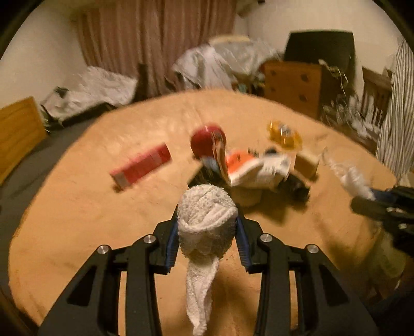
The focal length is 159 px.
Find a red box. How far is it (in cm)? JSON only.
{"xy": [141, 166], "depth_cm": 30.5}
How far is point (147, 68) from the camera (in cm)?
186.5
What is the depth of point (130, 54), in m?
1.71
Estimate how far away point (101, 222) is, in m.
0.21
